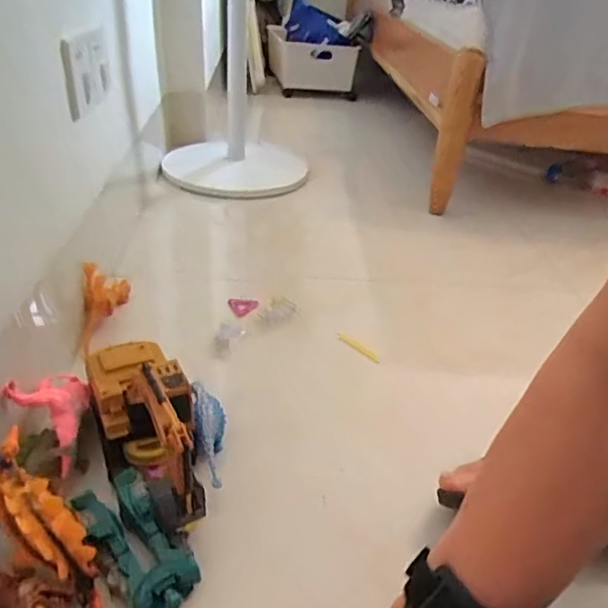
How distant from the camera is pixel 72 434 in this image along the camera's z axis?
21.16 inches

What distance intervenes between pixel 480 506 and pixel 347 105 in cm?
198.3

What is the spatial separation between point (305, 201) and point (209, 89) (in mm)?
594

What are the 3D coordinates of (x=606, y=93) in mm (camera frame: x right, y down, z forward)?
(603, -418, 1056)

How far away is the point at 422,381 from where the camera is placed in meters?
0.690

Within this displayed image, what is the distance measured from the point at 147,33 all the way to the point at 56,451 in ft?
2.600

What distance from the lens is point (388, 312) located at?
852 mm

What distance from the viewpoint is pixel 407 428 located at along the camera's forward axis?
0.616m

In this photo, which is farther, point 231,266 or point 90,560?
point 231,266

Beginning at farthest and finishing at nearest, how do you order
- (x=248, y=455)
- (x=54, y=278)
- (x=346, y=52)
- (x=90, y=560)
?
(x=346, y=52) > (x=54, y=278) > (x=248, y=455) > (x=90, y=560)

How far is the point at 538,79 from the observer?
3.424ft

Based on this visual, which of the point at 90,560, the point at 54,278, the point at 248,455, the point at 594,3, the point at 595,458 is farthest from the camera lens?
the point at 594,3

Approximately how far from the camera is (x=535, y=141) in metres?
1.076

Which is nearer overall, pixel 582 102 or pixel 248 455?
pixel 248 455

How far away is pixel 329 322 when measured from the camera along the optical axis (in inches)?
31.63

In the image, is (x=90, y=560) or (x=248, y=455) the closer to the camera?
(x=90, y=560)

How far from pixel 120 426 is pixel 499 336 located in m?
0.544

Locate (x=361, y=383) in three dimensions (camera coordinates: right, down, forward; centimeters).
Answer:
(7.5, 10.4, 69.9)

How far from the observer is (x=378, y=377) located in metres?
0.712

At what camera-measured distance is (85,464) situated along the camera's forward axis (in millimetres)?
560

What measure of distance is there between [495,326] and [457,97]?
490 millimetres

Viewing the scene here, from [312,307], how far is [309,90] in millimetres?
1438

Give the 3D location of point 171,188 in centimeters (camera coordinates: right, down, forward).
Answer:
(-28.4, -24.8, 120.0)
